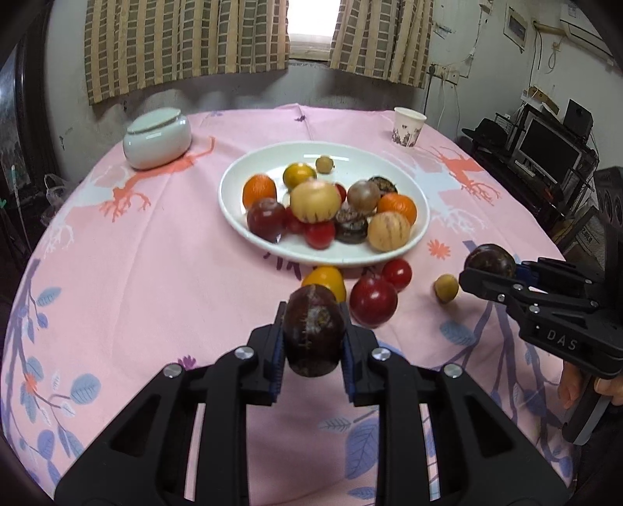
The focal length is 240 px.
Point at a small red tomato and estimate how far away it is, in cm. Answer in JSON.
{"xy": [397, 274], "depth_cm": 20.6}
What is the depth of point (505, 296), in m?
0.113
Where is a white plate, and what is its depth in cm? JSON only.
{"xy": [388, 166], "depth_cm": 33.8}
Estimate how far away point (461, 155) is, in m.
0.483
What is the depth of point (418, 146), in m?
0.483
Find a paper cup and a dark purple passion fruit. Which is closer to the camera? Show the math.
Paper cup: at (407, 126), depth ≈ 41.9 cm
Dark purple passion fruit: at (314, 329), depth ≈ 9.2 cm
Comparison: 9.2 < 41.9
Closer to the camera: dark purple passion fruit
